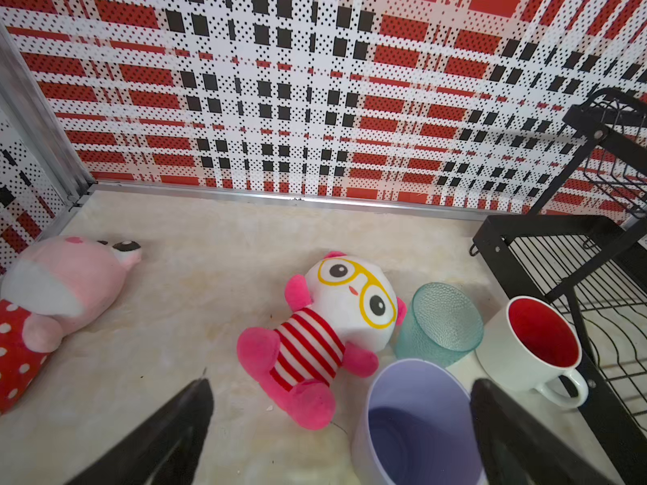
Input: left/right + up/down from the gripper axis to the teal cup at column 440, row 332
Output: right by 10 centimeters, then down by 11 centimeters
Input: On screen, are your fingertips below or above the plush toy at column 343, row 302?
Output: below
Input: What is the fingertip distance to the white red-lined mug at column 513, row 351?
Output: 30 centimeters
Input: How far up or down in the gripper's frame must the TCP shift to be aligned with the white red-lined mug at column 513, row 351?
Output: down by 16 centimeters
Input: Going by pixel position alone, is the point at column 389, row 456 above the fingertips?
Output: no
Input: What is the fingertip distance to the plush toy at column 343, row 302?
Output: 21 centimeters
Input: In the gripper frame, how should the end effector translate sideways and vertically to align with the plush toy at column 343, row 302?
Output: right by 1 centimeter / down by 10 centimeters
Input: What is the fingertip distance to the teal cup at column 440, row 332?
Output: 21 centimeters
